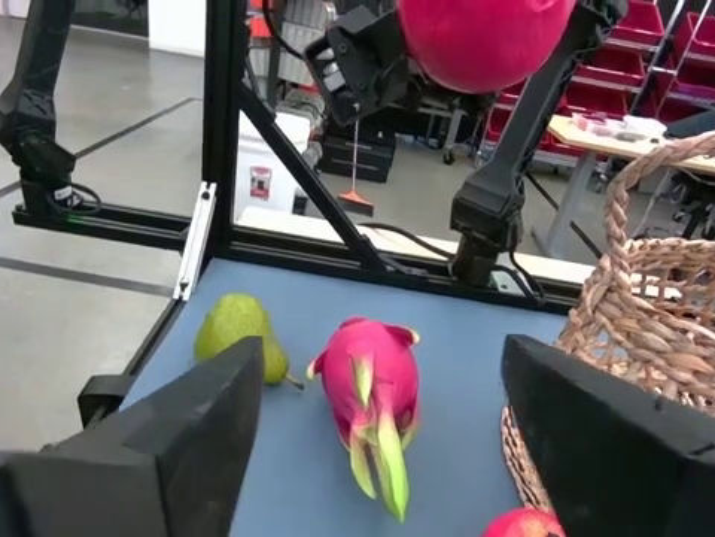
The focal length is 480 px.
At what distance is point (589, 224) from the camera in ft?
11.028

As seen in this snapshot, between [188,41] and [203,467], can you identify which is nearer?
[203,467]

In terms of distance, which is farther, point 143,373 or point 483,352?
point 483,352

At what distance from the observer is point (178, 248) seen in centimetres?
64.7

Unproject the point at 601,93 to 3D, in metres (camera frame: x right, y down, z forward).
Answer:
(1.848, -1.332, 3.742)

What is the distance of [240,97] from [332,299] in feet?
0.862

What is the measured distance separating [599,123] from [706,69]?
201.3cm

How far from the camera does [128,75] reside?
4.806 m

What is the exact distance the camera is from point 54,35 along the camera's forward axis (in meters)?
0.555

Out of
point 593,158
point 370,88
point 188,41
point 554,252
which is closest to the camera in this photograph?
point 370,88

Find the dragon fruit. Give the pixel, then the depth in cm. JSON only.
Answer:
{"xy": [370, 391], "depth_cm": 37.8}

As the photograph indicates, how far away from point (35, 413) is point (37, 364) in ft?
0.713

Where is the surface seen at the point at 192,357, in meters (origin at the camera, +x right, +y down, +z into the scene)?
(-0.163, 0.088, 0.467)

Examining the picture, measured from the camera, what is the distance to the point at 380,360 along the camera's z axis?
39.5cm

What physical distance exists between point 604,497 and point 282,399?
0.397 m

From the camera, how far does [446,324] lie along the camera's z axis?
60.6 centimetres

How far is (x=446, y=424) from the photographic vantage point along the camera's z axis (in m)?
0.458

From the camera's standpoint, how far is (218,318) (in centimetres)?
43.1
